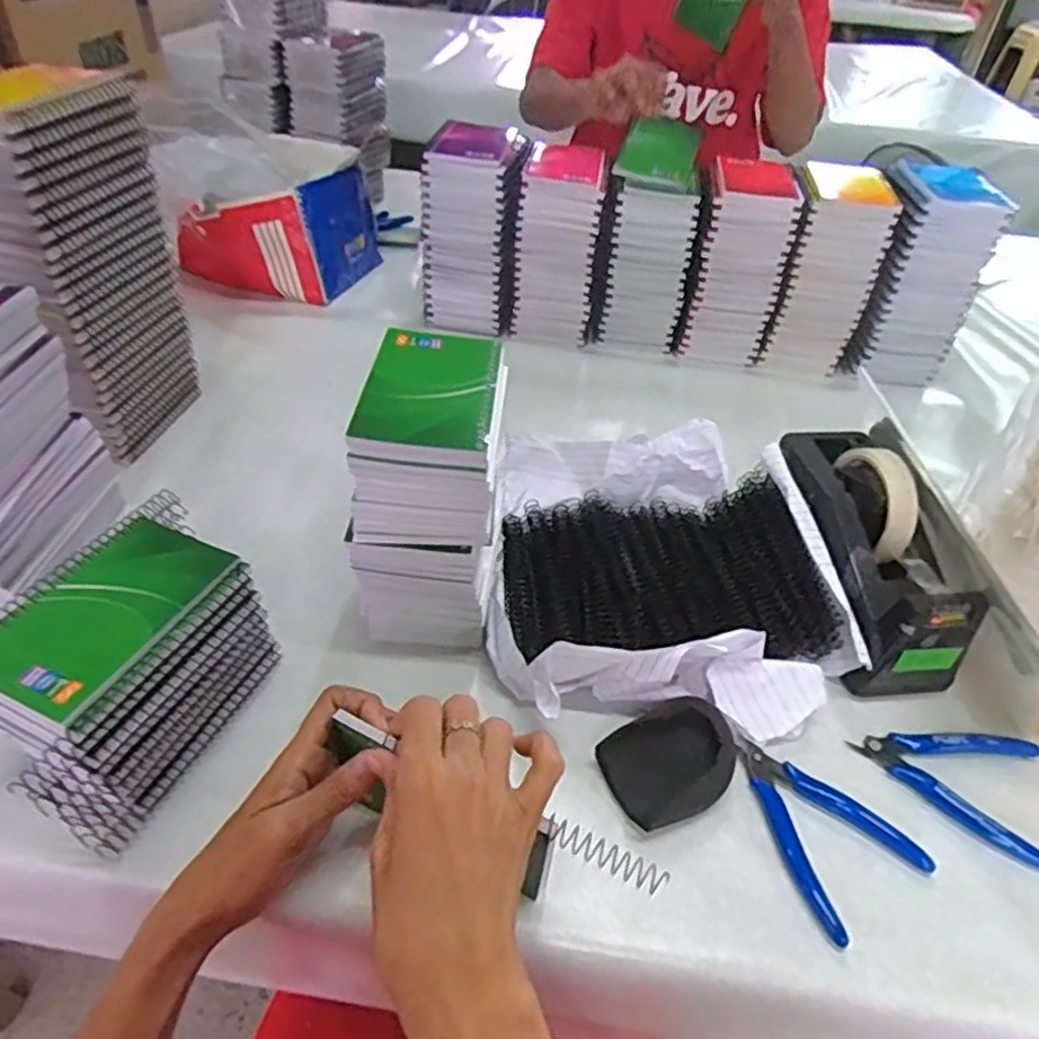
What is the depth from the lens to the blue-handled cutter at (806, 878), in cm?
44.8
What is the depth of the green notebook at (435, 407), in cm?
45.1
